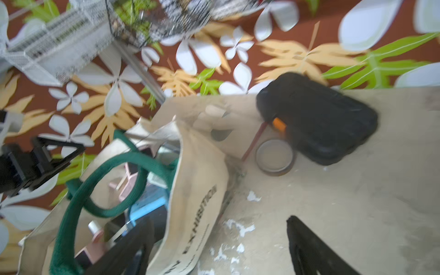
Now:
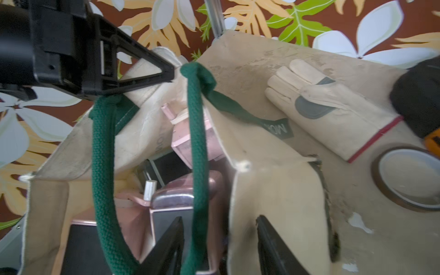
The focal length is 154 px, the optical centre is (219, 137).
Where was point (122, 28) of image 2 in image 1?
[82, 123]
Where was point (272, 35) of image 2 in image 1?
[196, 92]
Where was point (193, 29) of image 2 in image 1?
[141, 105]
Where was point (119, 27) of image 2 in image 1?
[81, 123]
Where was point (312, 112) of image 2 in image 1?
[220, 136]
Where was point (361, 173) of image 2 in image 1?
[251, 165]
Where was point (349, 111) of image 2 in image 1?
[240, 128]
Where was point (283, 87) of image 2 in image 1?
[203, 126]
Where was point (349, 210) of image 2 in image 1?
[247, 191]
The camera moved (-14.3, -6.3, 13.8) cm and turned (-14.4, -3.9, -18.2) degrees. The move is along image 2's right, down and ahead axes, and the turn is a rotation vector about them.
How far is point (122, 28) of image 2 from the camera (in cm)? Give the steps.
Match in image 1: (82, 123)
Lens distortion: small, but non-square pixels can throw off triangulation
Depth by eye ≈ 41.1 cm
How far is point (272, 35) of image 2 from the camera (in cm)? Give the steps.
Match in image 1: (196, 92)
Lens distortion: small, but non-square pixels can throw off triangulation
Depth by eye ≈ 50.1 cm
